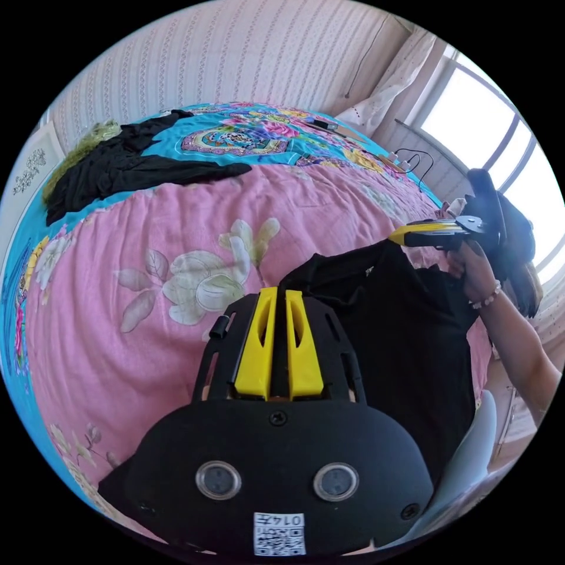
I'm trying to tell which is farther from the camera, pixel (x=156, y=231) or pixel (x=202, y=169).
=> pixel (x=202, y=169)
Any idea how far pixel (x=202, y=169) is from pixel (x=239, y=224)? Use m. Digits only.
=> 0.208
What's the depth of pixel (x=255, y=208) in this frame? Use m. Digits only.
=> 0.257
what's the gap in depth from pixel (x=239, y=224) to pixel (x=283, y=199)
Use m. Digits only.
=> 0.042
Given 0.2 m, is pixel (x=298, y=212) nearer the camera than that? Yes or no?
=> no
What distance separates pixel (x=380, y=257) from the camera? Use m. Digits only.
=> 0.257
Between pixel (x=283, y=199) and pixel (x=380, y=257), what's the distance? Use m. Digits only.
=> 0.202
